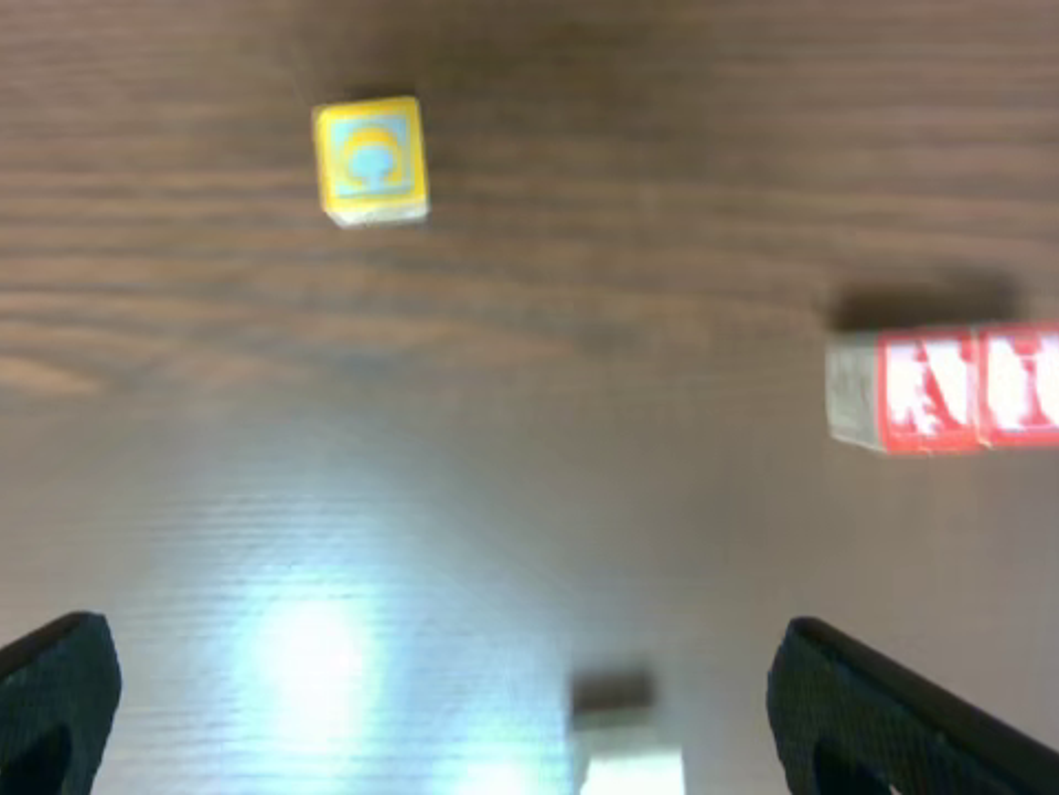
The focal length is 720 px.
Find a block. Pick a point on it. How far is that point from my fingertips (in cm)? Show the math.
Where the fingertips would meet: at (431, 652), depth ≈ 9.5 cm
Block: at (367, 131), depth ≈ 20.8 cm
Forward = object depth − fingertip depth = 20.8 − 9.5 = 11.3 cm
Right of the fingertips ≈ -2.0 cm
Down from the fingertips ≈ -11.1 cm
Distance = √(forward² + right² + down²) = √(11.3² + (-2.0)² + (-11.1)²) = 16.0 cm
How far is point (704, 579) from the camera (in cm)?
25.1
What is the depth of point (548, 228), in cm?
24.0
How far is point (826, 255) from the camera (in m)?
0.240
